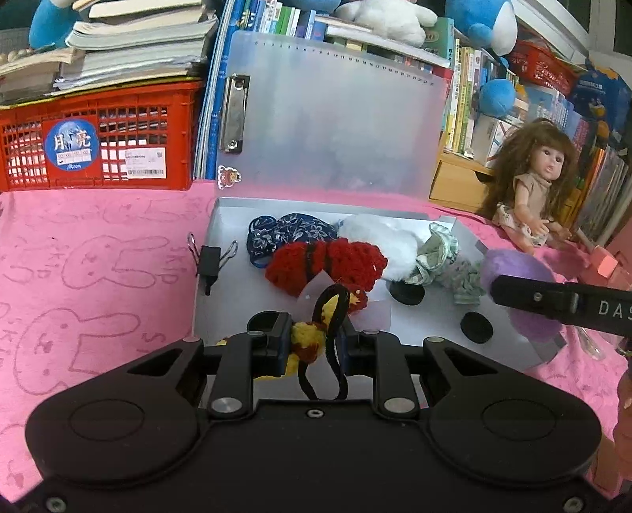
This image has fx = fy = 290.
1. How far back from the lens is the surface at [348, 363]? Use cm. Format: JSON
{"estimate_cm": 9.8}
2. Estimate how far from the lens the surface at [452, 185] is. Use cm. Format: JSON
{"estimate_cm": 46.7}
3. Which one is closer up, the surface at [434, 419] or the surface at [281, 20]? Format: JSON
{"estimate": "surface at [434, 419]"}
4. Work out how much farther the surface at [507, 189] lies from the camera than the surface at [268, 155] does. Use cm. Format: JSON
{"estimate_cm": 8.0}
5. How far does the surface at [213, 193] lie from the point of view of this shot? Use cm. Format: JSON
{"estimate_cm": 36.2}
6. Say how far the surface at [452, 185] is from the surface at [348, 363]. Use cm. Format: JSON
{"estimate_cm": 45.9}
